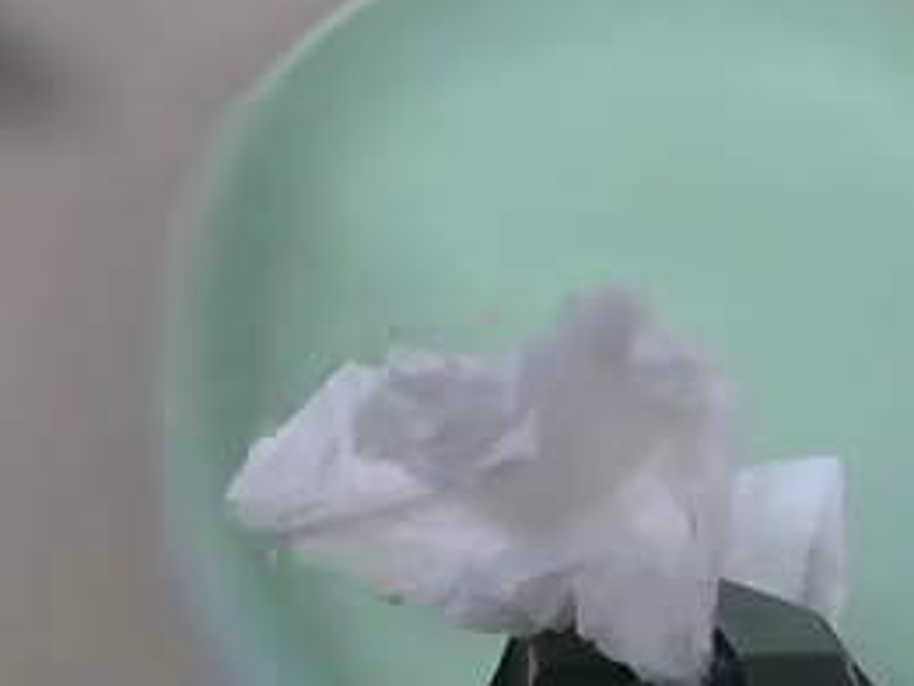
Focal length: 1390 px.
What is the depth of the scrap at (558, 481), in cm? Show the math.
True size ≈ 2.3 cm
Edges: (497, 632), (634, 299)
Apparent size = √((634 - 497)² + (632 - 299)²) = 360 px
Depth = focal length · true size / apparent size = 1390 · 2.3 / 360 = 8.9 cm
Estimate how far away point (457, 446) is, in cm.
8.7
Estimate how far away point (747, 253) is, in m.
0.244
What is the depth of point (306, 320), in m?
0.203
